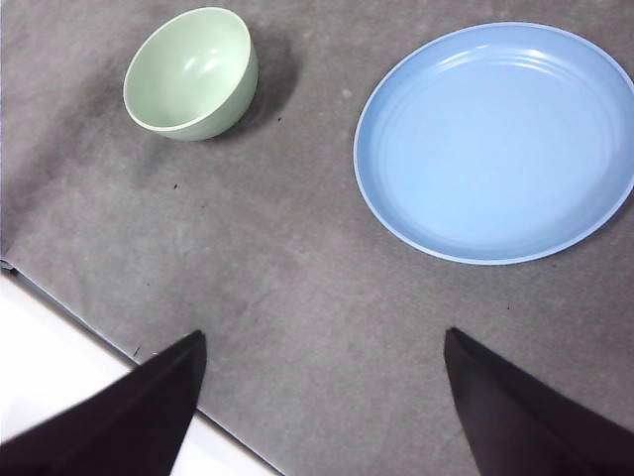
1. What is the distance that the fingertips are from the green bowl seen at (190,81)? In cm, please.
41.7 cm
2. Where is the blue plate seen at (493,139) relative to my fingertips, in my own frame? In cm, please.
13.1 cm to the right, then 1.7 cm up, then 24.7 cm forward
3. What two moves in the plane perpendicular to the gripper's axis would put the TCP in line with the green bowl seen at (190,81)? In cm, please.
14.0 cm to the left, then 5.3 cm up
